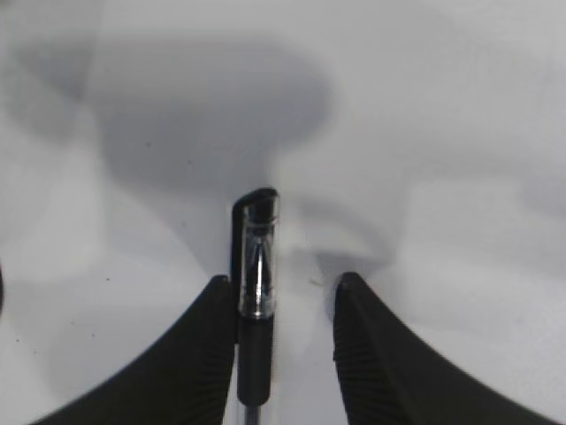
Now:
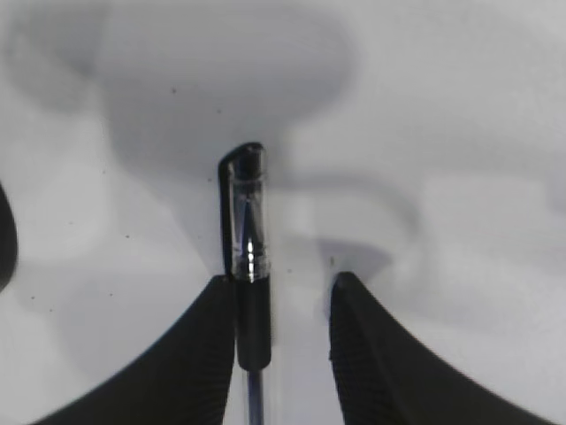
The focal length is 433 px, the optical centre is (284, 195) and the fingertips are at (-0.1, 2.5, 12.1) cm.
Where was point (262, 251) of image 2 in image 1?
[269, 291]
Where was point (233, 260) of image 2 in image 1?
[241, 297]
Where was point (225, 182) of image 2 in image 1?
[239, 223]
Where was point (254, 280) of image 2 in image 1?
[259, 318]
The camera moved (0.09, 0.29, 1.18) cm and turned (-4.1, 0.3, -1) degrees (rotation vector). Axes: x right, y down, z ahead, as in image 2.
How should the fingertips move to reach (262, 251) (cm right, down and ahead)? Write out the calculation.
Same point in image 1: (269, 291)
Lens distortion: small
With the camera's turn undone = (269, 291) rotated by (4.1, -0.3, 1) degrees = (266, 259)
Shift in y = 259 − 251 = 8 px, too small to triangulate
Depth by eye ≈ 11.0 cm
Right of the camera = (x − centre x) × depth / focal length = (262 − 284) × 11.0 / 433 = -0.6 cm
Down from the camera = (y − centre y) × depth / focal length = (251 − 195) × 11.0 / 433 = 1.4 cm
Offset = (right, down, depth) − fingertips = (-0.6, 1.4, 11.0) − (-0.1, 2.5, 12.1) = (-0.5, -1.1, -1.1) cm
Between the fingers? maybe
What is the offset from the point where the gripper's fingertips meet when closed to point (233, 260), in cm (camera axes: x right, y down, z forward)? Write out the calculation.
Same point in image 1: (241, 297)
Lens distortion: small
With the camera's turn undone = (241, 297) rotated by (4.1, -0.3, 1) degrees = (238, 264)
Shift in x = 238 − 233 = 5 px, too small to triangulate
Depth by eye ≈ 11.1 cm
Right of the camera = (x − centre x) × depth / focal length = (233 − 284) × 11.1 / 433 = -1.3 cm
Down from the camera = (y − centre y) × depth / focal length = (260 − 195) × 11.1 / 433 = 1.7 cm
Offset = (right, down, depth) − fingertips = (-1.3, 1.7, 11.1) − (-0.1, 2.5, 12.1) = (-1.2, -0.8, -1.0) cm
Between the fingers? maybe
